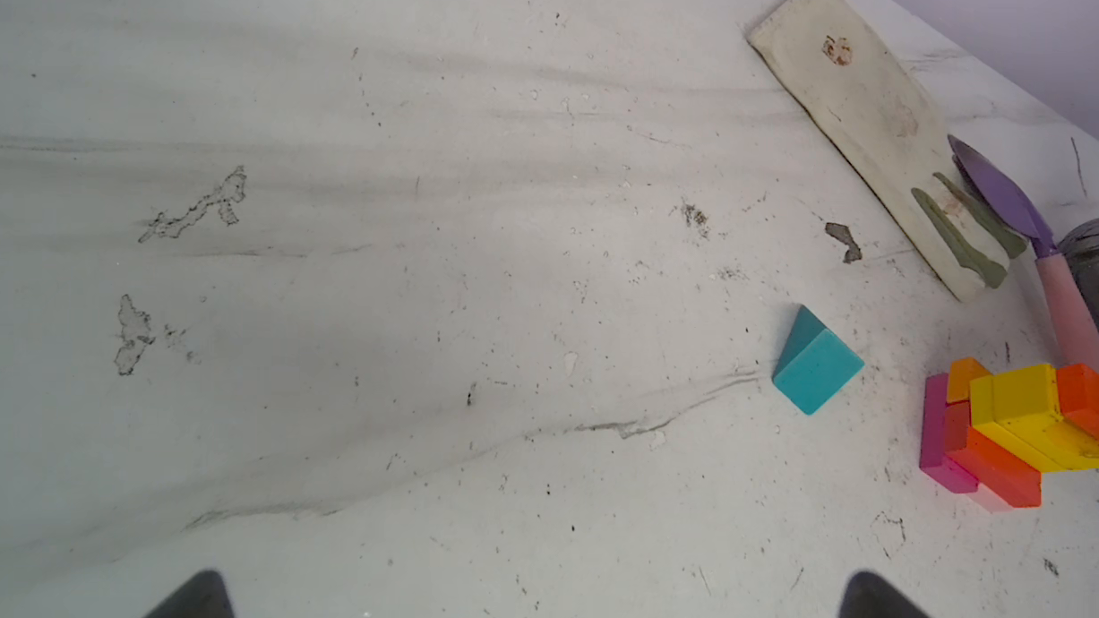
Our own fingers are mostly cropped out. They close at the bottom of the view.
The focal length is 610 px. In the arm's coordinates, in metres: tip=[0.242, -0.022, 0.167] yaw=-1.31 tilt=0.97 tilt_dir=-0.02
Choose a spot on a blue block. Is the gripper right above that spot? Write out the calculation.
Blue block: at (818, 364)
Going straight down, the gripper lands at: (373, 595)
Error right in the picture ≈ 0.223 m
Error up in the picture ≈ 0.102 m
Picture right, in the arm's axes = (cos(yaw), sin(yaw)) = (cos(-1.31), sin(-1.31)) = (0.258, -0.966)
Picture up, in the arm's axes = (-sin(yaw), cos(yaw)) = (0.966, 0.258)
Move = error right × picture right + error up × picture up = 0.223 × (0.258, -0.966) + 0.102 × (0.966, 0.258) = (0.156, -0.189) m
Target = tip + move = (0.242, -0.022) + (0.156, -0.189) = (0.398, -0.211) m
Length of the move = √(0.156² + (-0.189)²) = 0.245 m
Lined up (within 0.02 m)? 0.245 ≥ 0.02, so no
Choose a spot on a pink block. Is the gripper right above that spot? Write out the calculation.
Pink block: at (943, 468)
Going straight down, the gripper lands at: (373, 595)
Error right in the picture ≈ 0.312 m
Error up in the picture ≈ 0.056 m
Picture right, in the arm's axes = (cos(yaw), sin(yaw)) = (cos(-1.31), sin(-1.31)) = (0.258, -0.966)
Picture up, in the arm's axes = (-sin(yaw), cos(yaw)) = (0.966, 0.258)
Move = error right × picture right + error up × picture up = 0.312 × (0.258, -0.966) + 0.056 × (0.966, 0.258) = (0.135, -0.287) m
Target = tip + move = (0.242, -0.022) + (0.135, -0.287) = (0.377, -0.309) m
Length of the move = √(0.135² + (-0.287)²) = 0.317 m
Lined up (within 0.02 m)? 0.317 ≥ 0.02, so no
